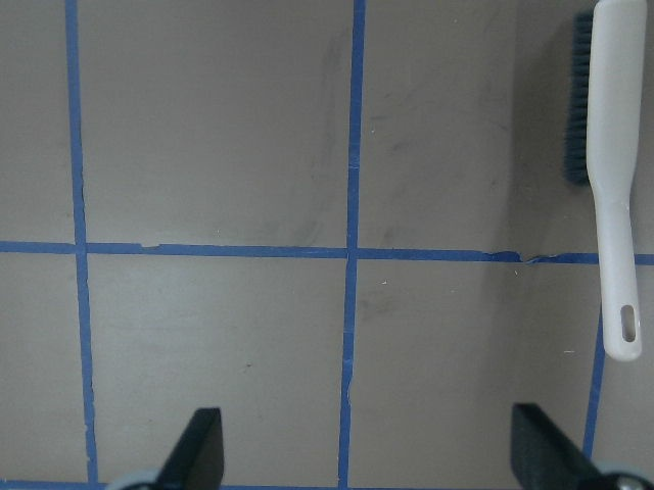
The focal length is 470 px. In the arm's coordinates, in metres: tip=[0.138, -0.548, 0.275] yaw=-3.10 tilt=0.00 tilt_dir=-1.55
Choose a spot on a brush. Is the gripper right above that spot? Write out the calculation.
Brush: pixel (609, 35)
Spot straight below the gripper: (343, 281)
Error right in the image ≈ 0.201 m
Error up in the image ≈ 0.194 m
Image right, in the arm's axes = (cos(yaw), sin(yaw)) = (cos(-3.10), sin(-3.10)) = (-0.999, -0.042)
Image up, in the arm's axes = (-sin(yaw), cos(yaw)) = (0.042, -0.999)
Move = error right × image right + error up × image up = 0.201 × (-0.999, -0.042) + 0.194 × (0.042, -0.999) = (-0.193, -0.202) m
New position = tip + move = (0.138, -0.548) + (-0.193, -0.202) = (-0.055, -0.750) m
Distance to move = √((-0.193)² + (-0.202)²) = 0.279 m
Lined up (within 0.02 m)? 0.279 ≥ 0.02, so no
